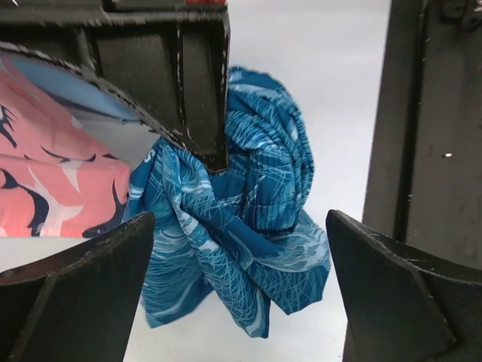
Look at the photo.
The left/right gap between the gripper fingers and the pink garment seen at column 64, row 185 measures 8.6 in to the left.
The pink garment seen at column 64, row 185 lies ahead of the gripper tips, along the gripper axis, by 5.8 in.
